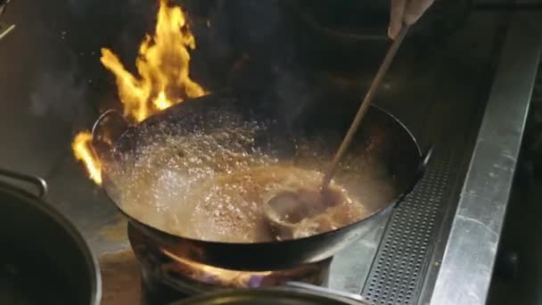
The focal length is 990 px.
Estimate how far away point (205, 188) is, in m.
1.383
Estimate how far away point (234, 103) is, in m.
1.413
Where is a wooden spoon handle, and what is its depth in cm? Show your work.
Pixel: (365, 105)
Opposite edges: (322, 187), (406, 25)
Span in pixels = √((406 - 322)² + (187 - 25)²) = 182 px
True span ≈ 22.9 cm
Distance from the camera = focal length · true span / span in pixels = 990 · 22.9 / 182 = 124.6 cm
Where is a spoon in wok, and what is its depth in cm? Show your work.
Pixel: (316, 201)
Opposite edges: (283, 237), (407, 27)
Span in pixels = √((407 - 283)² + (237 - 27)²) = 244 px
True span ≈ 31.7 cm
Distance from the camera = focal length · true span / span in pixels = 990 · 31.7 / 244 = 128.6 cm
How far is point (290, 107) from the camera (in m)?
1.469
